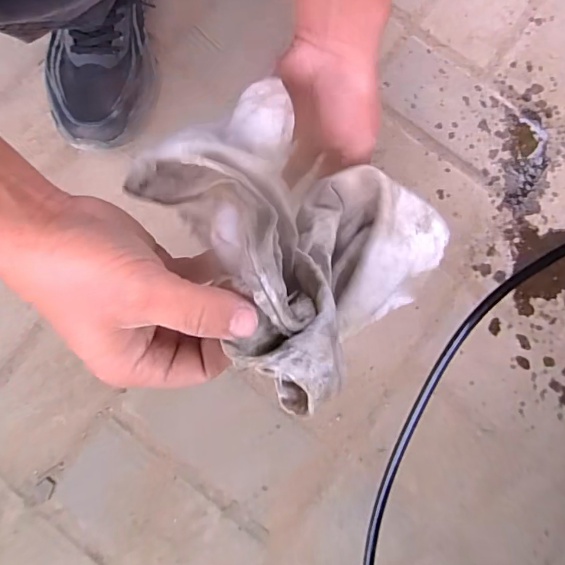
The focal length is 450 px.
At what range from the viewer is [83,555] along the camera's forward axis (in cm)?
43.9

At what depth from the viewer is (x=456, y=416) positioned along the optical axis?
0.465 meters

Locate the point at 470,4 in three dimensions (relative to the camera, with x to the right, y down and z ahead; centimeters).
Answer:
(21.3, -31.7, 47.2)

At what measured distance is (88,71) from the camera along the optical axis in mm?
394

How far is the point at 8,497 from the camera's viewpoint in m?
0.435

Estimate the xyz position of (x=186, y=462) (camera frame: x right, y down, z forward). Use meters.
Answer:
(-0.089, 0.158, 0.449)

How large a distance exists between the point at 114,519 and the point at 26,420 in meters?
0.120

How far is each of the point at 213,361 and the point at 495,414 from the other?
34.3 centimetres

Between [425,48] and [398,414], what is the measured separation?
379 mm

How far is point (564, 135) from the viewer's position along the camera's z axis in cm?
47.2

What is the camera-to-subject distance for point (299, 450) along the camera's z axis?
455 mm

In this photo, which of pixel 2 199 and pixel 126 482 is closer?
pixel 2 199

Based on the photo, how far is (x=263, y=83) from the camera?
10.15 inches

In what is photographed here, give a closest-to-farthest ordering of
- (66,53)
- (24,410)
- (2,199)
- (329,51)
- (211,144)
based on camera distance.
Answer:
1. (2,199)
2. (211,144)
3. (329,51)
4. (66,53)
5. (24,410)

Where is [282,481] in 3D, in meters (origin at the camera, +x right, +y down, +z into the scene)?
(-0.002, 0.174, 0.454)

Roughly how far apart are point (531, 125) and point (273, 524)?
47.1cm

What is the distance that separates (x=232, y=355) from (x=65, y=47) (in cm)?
36.3

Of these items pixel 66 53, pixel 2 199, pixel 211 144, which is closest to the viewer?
pixel 2 199

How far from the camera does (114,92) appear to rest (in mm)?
395

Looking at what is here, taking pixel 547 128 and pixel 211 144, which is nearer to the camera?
pixel 211 144

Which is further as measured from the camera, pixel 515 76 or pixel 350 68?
pixel 515 76

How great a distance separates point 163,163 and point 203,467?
30.4 cm

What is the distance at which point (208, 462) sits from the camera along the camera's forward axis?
17.76 inches
